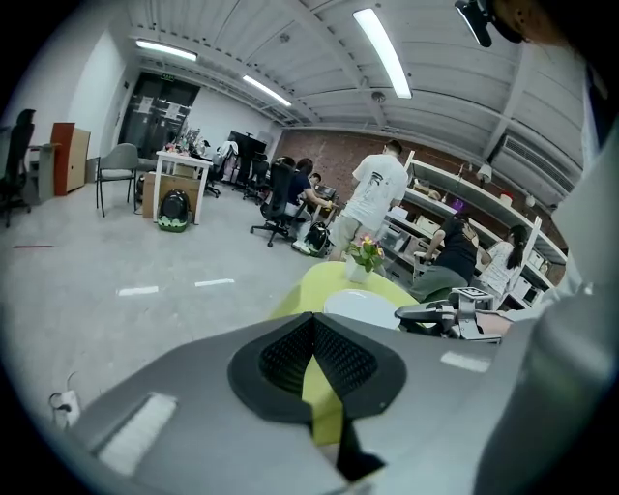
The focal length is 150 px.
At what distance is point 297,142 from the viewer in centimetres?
384.5

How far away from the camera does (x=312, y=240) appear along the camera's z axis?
6.584 feet

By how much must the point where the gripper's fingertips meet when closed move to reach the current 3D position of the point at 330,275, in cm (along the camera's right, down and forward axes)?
(4.6, 3.4, 31.3)

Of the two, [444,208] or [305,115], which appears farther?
[305,115]

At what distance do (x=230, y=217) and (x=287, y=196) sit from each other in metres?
1.09

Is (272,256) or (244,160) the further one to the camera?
(244,160)

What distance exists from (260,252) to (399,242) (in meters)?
1.71

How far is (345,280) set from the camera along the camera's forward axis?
42.7cm

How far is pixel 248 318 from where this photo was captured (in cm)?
83.2

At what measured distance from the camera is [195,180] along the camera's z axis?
1292 mm

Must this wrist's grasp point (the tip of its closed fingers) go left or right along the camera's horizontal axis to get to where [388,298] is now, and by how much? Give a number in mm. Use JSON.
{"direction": "right", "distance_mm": 234}

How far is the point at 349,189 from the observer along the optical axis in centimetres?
290.8

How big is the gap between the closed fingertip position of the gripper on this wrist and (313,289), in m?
0.23

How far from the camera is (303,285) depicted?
0.33 m

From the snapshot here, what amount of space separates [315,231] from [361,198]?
92.7cm

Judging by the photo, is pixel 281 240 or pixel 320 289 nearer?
pixel 320 289

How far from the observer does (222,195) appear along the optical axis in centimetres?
287.5

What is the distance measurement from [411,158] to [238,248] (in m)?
2.50

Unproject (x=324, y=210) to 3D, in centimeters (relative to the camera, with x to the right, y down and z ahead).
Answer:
(27.6, -77.6, 315.7)

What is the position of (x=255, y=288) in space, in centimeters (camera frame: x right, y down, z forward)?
(-44.6, 34.4, 109.5)

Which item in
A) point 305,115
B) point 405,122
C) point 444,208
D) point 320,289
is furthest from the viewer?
point 305,115

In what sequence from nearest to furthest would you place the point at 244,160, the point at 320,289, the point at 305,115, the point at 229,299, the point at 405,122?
the point at 320,289, the point at 229,299, the point at 405,122, the point at 305,115, the point at 244,160

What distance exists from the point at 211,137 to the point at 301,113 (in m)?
2.56

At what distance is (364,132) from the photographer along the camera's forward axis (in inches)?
101.81

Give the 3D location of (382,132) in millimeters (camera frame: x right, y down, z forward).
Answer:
(1391, -2225, 2295)

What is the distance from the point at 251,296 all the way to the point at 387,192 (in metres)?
1.38

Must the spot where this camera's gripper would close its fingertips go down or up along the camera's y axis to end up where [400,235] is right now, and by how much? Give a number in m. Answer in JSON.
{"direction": "up", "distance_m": 0.181}
